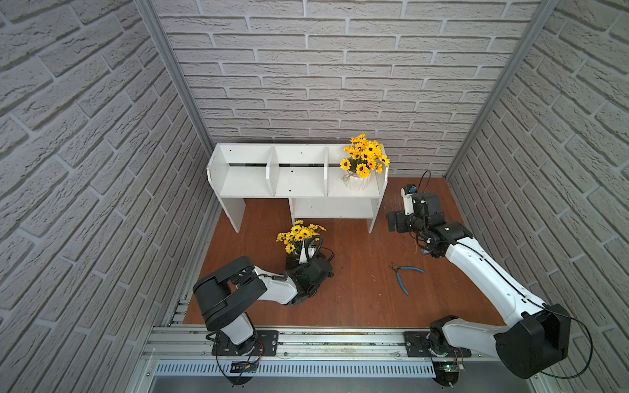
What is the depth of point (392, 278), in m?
0.90
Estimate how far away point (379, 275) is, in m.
0.91
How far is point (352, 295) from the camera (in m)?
0.86
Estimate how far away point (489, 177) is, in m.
0.97
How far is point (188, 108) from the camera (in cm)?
94.7
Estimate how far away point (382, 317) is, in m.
0.81
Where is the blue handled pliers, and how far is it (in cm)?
(397, 269), 91.7 cm
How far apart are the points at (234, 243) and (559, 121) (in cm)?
116.7
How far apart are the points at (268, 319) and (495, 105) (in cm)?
116.9
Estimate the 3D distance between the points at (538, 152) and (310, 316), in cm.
90.7
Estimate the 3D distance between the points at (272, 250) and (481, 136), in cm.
101.2
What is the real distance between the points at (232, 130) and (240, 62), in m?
0.32
